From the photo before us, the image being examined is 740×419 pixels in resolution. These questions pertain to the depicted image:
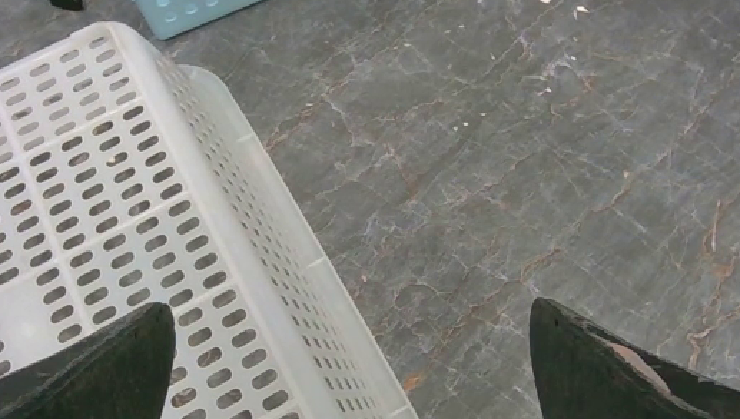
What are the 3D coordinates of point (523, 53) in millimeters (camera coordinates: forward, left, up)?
(423, -103, 105)

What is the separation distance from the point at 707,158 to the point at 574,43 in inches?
4.48

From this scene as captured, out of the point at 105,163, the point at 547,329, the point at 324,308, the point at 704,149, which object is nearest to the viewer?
the point at 547,329

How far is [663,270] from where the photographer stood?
36.1 cm

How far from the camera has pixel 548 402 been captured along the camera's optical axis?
0.132 m

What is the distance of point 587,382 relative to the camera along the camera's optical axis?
0.363 ft

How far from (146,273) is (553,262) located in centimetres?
22.8

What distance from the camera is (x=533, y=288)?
0.358 meters

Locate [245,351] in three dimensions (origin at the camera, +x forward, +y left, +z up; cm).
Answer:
(24.4, 5.0, -5.7)

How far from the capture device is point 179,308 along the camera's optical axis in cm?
25.1

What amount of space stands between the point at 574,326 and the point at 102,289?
20.4cm

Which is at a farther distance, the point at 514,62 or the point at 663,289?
the point at 514,62

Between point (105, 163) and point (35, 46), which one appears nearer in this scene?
point (105, 163)

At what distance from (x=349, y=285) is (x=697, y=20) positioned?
301mm

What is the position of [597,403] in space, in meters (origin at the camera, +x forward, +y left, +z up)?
(0.106, -0.039, -0.034)

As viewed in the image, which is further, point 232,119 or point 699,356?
point 232,119

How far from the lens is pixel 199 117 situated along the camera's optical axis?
34.2 cm

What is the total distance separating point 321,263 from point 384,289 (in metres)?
0.040

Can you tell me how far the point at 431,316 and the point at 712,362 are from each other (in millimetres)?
156

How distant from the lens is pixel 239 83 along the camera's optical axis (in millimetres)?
418

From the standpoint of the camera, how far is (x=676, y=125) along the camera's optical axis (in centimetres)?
40.0

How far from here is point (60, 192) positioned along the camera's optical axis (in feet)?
0.904

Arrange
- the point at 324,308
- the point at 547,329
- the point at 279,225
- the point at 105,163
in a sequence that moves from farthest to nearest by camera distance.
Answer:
1. the point at 279,225
2. the point at 324,308
3. the point at 105,163
4. the point at 547,329
